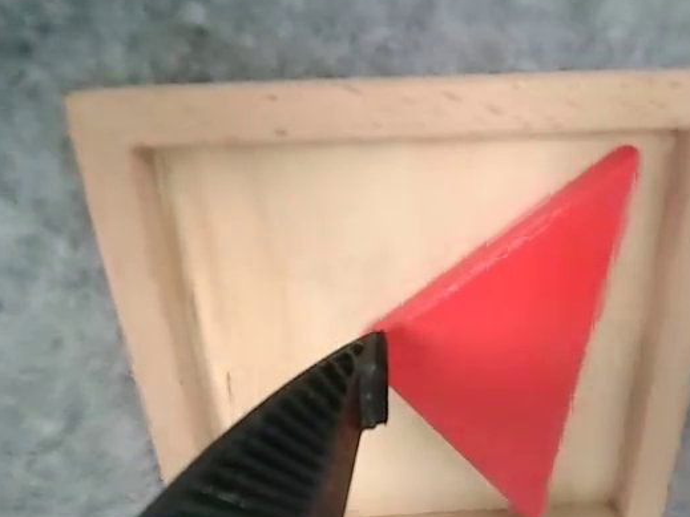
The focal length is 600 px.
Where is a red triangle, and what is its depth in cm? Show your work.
Location: (516, 339)
Endpoints: (421, 290), (588, 337)
Size in pixels = √((588 - 421)² + (337 - 290)²) = 173 px
True size ≈ 3.8 cm
Depth = focal length × true size / size in pixels = 600 × 3.8 / 173 = 13.2 cm
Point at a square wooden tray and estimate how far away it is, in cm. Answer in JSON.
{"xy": [118, 273], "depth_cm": 11.7}
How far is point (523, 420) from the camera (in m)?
0.139
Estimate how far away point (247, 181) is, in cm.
11.7
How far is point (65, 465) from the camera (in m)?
0.145
